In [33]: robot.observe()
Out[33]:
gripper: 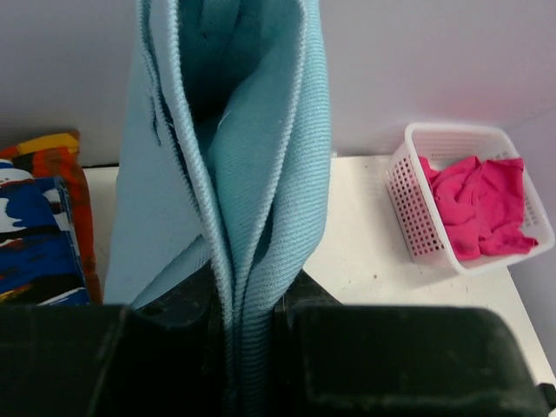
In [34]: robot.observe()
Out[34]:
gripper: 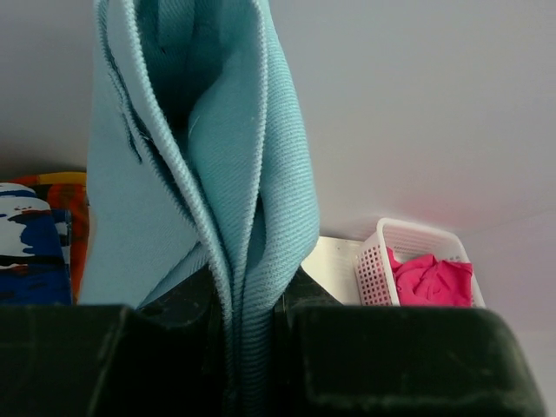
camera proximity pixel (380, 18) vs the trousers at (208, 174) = the trousers at (208, 174)
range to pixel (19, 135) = 30.3 centimetres
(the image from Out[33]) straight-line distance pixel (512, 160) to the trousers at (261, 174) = 79.5 centimetres
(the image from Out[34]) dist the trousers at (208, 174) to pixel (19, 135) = 28.5 centimetres
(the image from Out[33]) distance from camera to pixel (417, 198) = 55.6 centimetres
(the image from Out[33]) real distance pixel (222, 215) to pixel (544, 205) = 85.3 centimetres
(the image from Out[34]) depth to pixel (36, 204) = 30.1 centimetres
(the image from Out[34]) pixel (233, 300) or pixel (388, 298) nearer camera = pixel (233, 300)
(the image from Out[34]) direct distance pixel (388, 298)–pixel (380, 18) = 46.8 centimetres
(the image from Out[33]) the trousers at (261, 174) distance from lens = 9.1 centimetres
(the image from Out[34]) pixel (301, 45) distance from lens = 24.9 centimetres
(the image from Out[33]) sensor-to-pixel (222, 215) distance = 9.5 centimetres
